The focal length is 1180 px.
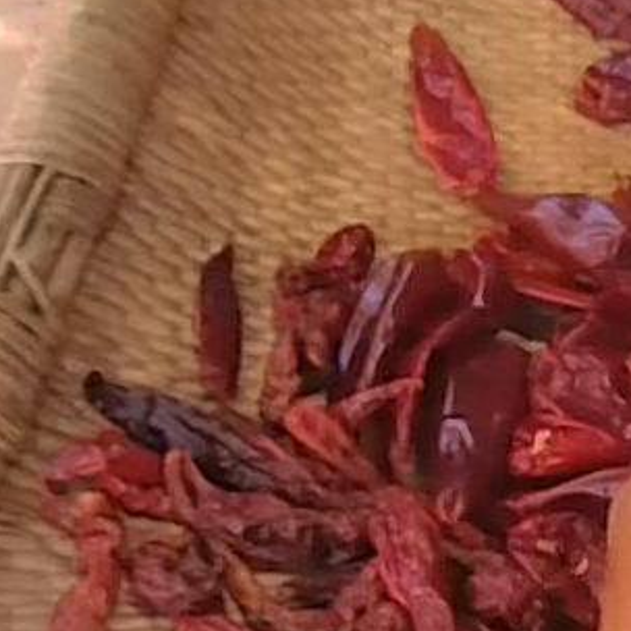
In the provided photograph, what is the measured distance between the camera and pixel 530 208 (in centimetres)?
42.9

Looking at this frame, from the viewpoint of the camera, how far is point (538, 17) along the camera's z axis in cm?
54.0

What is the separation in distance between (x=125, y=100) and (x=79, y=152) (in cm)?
3.2

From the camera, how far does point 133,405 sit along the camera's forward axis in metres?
0.38

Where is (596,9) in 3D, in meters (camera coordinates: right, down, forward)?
(0.129, -0.141, 0.530)

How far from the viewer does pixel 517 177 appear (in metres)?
0.48

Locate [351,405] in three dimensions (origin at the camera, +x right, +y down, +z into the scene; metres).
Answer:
(0.012, 0.029, 0.381)

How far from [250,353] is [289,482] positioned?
0.07 meters

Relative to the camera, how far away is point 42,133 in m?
0.39

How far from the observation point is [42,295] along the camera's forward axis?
37.3 cm

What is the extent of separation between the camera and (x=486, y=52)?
0.53 m

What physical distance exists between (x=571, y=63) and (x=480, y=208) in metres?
0.10

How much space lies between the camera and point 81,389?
0.38 m

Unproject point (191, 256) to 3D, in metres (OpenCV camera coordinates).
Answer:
(-0.043, -0.021, 0.431)

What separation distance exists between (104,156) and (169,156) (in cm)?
3.7

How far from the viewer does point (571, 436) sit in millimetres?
351

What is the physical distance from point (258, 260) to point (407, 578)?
0.15m
